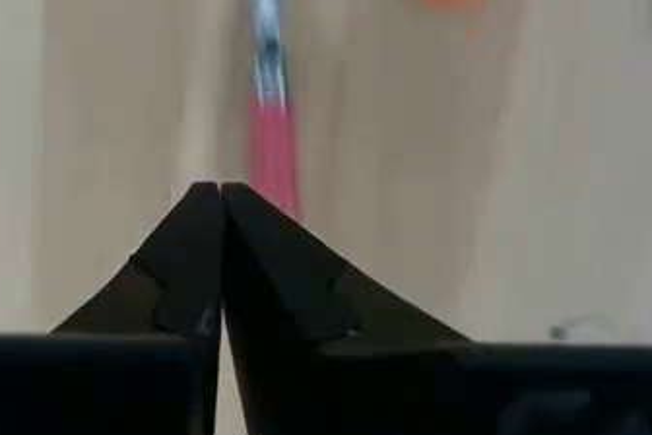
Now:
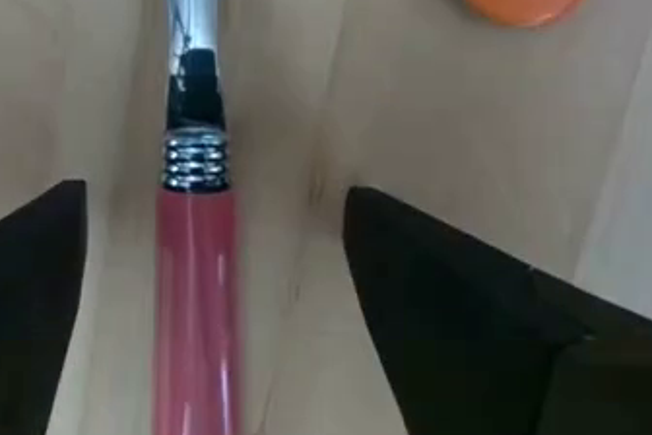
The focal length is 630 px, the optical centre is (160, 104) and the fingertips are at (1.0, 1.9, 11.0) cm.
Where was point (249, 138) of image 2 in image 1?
[300, 74]
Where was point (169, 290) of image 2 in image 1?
[259, 148]
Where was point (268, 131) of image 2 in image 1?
[310, 69]
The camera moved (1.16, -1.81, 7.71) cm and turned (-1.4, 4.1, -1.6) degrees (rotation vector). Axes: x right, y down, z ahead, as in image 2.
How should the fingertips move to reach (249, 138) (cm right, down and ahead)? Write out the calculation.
Same point in image 1: (300, 74)
Lens distortion: small
Without the rotation = (300, 74) rotated by (1.4, -4.1, 1.6) degrees = (254, 62)
Parallax in y = 62 − 138 = -76 px
Pixels from centre = 62 − 104 = -42 px
Depth = (focal length × move down − pixels from centre × move ahead) ÷ parallax = (630 × (-1.81) − (-42) × 7.71) ÷ (-76) = (-1140.3 − (-323.82)) ÷ (-76) = -816.48 ÷ (-76) = 10.7 cm
Right of the camera = (x − centre x) × depth ÷ focal length = (249 − 160) × 10.7 ÷ 630 = 1.5 cm
Down from the camera = (y − centre y) × depth ÷ focal length = (138 − 104) × 10.7 ÷ 630 = 0.6 cm
From the fingertips = (right, down, depth) − fingertips = (1.5, 0.6, 10.7) − (1.0, 1.9, 11.0) = (0.5, -1.3, -0.3) cm
Would the fingertips close on that exact spot? maybe
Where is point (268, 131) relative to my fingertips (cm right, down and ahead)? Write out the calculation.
Same point in image 1: (310, 69)
Lens distortion: small
Without the rotation = (310, 69) rotated by (1.4, -4.1, 1.6) degrees = (264, 58)
Parallax in y = 58 − 131 = -73 px
Pixels from centre = 58 − 104 = -46 px
Depth = (focal length × move down − pixels from centre × move ahead) ÷ parallax = (630 × (-1.81) − (-46) × 7.71) ÷ (-73) = (-1140.3 − (-354.66)) ÷ (-73) = -785.64 ÷ (-73) = 10.8 cm
Right of the camera = (x − centre x) × depth ÷ focal length = (268 − 160) × 10.8 ÷ 630 = 1.9 cm
Down from the camera = (y − centre y) × depth ÷ focal length = (131 − 104) × 10.8 ÷ 630 = 0.5 cm
From the fingertips = (right, down, depth) − fingertips = (1.9, 0.5, 10.8) − (1.0, 1.9, 11.0) = (0.9, -1.4, -0.2) cm
Would the fingertips close on that exact spot? maybe
